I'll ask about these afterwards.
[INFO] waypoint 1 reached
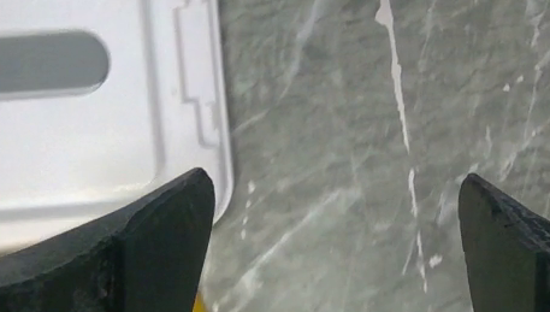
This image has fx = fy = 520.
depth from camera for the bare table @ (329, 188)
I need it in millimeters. 330
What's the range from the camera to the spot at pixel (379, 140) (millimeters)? 323
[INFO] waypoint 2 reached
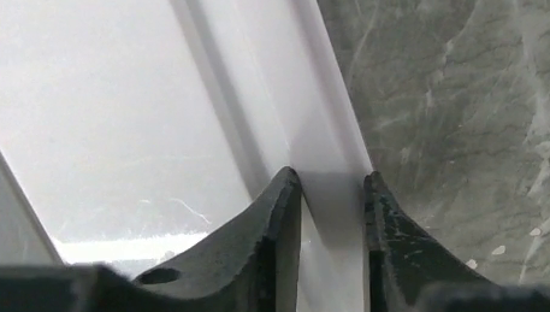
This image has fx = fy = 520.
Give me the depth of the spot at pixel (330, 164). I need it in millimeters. 153
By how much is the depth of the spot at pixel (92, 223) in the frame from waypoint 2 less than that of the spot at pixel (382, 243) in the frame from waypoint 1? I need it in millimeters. 166
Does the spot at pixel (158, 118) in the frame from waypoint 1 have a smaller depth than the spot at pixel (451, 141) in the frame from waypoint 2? no
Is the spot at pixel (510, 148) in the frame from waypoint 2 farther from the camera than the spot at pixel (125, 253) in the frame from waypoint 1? yes
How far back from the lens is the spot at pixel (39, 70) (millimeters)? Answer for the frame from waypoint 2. 154
